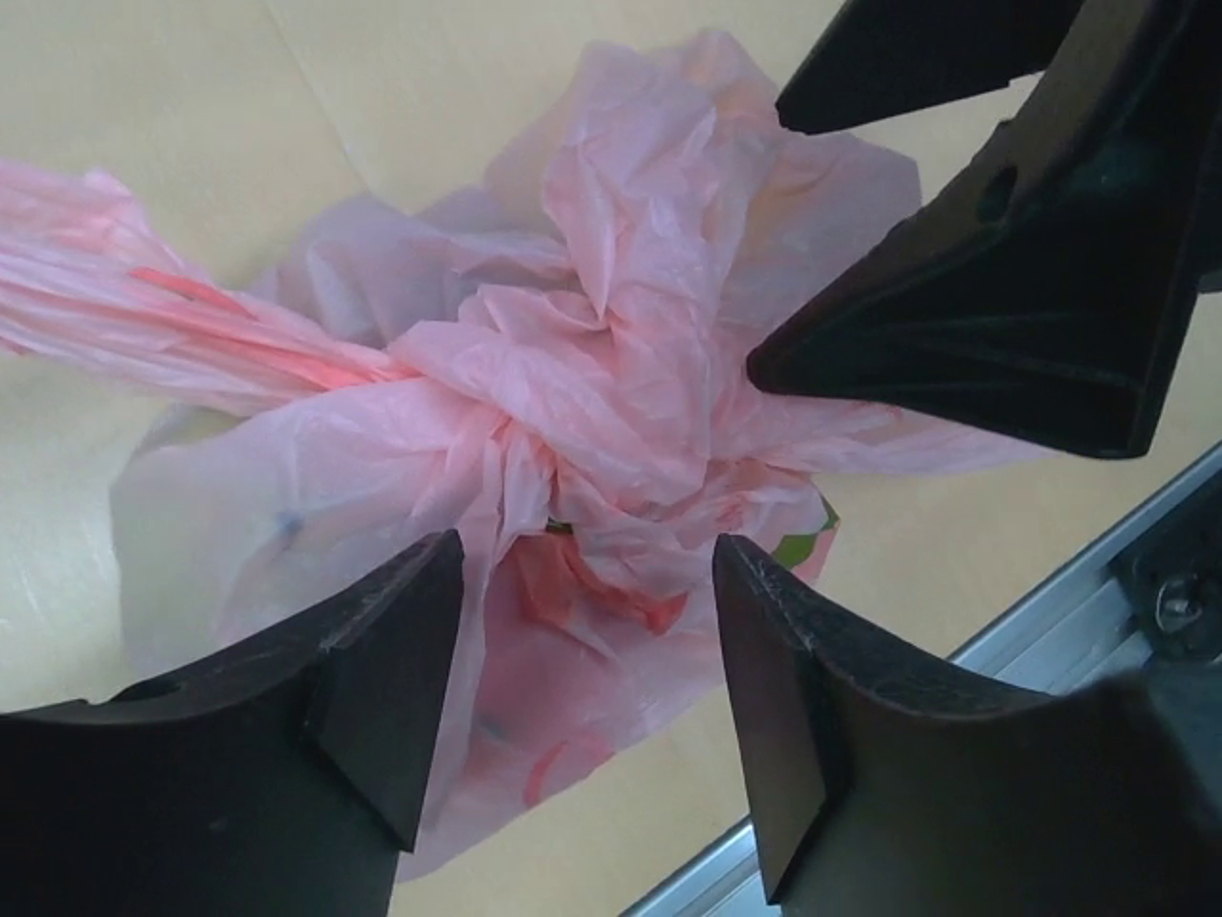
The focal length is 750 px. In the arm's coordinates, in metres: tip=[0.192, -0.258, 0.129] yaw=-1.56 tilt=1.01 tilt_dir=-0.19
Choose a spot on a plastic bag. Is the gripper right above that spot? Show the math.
Plastic bag: pixel (506, 363)
Where the gripper would land: (562, 549)
Error right in the picture ≈ -0.015 m
Error up in the picture ≈ 0.038 m
Picture right, in the arm's axes = (cos(yaw), sin(yaw)) = (cos(-1.56), sin(-1.56)) = (0.011, -1.000)
Picture up, in the arm's axes = (-sin(yaw), cos(yaw)) = (1.000, 0.011)
Move = error right · picture right + error up · picture up = -0.015 · (0.011, -1.000) + 0.038 · (1.000, 0.011) = (0.038, 0.015) m
Target = tip + move = (0.192, -0.258) + (0.038, 0.015) = (0.230, -0.243) m
Distance to move = √(0.038² + 0.015²) = 0.041 m
Lined up (within 0.02 m)? 0.041 ≥ 0.02, so no
